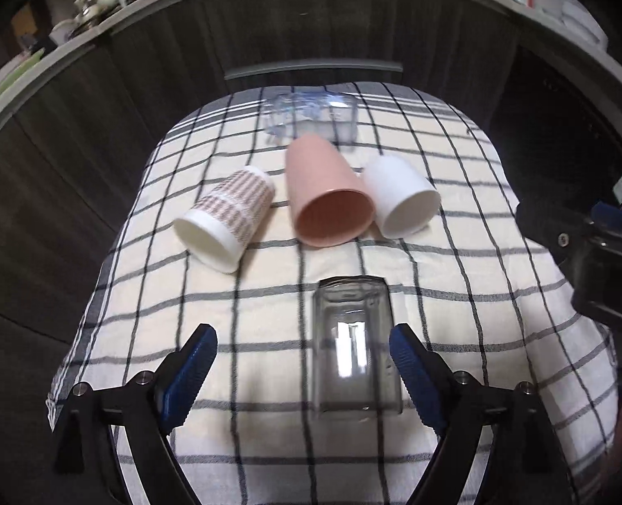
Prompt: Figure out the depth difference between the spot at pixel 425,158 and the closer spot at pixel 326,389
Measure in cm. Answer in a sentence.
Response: The range offset of the spot at pixel 425,158 beyond the spot at pixel 326,389 is 12.4 cm.

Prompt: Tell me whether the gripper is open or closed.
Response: The gripper is open.

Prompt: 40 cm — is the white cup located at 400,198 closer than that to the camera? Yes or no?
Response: yes

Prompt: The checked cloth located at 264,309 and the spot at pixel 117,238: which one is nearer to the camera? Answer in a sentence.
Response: Between the checked cloth located at 264,309 and the spot at pixel 117,238, the lens is nearest to the checked cloth located at 264,309.

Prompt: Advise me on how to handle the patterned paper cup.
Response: Grip it lightly to avoid crushing it.

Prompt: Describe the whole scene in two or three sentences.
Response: Several cups and clear containers lie on a white cloth with a dark checked pattern. Among them are a pink cup, a white cup and a patterned paper cup, with a clear glass-like container nearer the camera. Dark gripper fingers with blue pads reach in from the bottom, and dark wood-look panels stand behind the table.

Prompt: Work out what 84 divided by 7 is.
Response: 12

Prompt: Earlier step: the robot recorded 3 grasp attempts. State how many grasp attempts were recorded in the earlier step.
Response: 3 grasp attempts were recorded.

